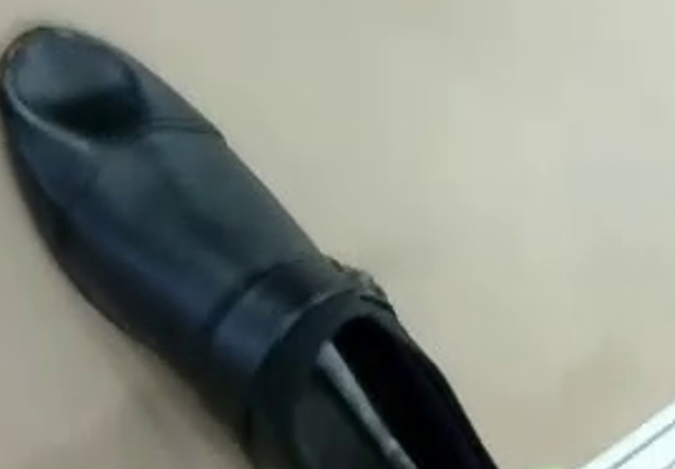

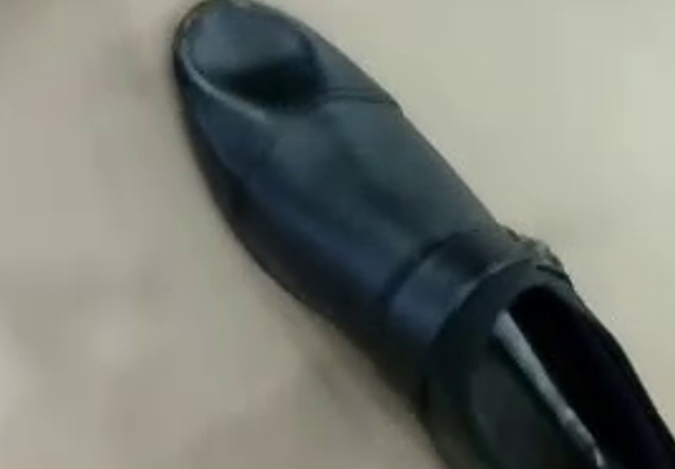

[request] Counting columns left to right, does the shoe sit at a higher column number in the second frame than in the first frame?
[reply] yes
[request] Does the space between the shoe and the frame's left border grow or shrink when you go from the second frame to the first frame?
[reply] shrink
